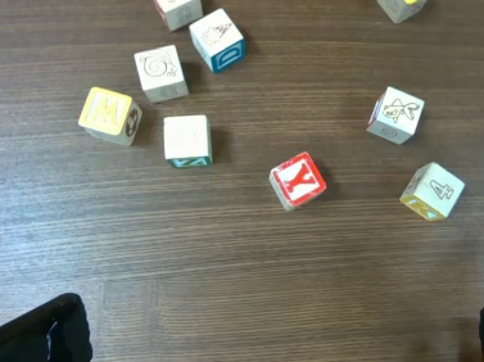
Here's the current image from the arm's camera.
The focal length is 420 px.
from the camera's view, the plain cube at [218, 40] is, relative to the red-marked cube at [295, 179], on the left.
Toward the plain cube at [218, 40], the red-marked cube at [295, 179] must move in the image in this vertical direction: up.
